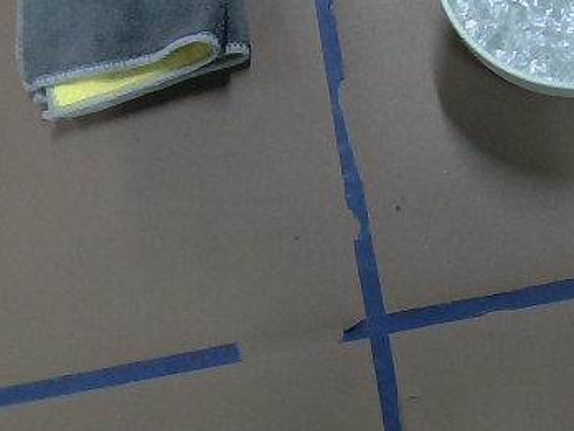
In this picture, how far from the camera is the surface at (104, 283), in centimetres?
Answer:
41.8
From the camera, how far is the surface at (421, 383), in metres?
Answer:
0.368
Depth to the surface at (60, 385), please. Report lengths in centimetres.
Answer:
41.3
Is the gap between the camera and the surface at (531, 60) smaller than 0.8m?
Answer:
Yes.
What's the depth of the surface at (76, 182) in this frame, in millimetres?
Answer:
433
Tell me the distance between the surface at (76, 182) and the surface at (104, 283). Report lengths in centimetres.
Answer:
5.9
